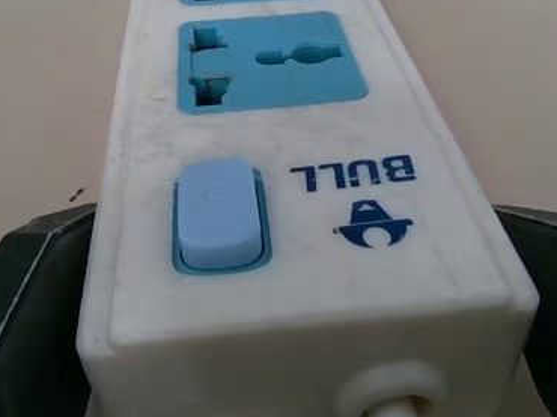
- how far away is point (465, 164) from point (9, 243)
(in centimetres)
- That's roughly 6.3 cm.
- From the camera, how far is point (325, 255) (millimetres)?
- Approximately 75 mm.
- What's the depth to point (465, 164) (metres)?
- The depth is 0.086 m.
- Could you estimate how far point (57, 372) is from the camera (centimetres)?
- Looks like 7.2 cm.
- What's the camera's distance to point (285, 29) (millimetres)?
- That's 111 mm.
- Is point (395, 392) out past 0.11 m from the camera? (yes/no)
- No.
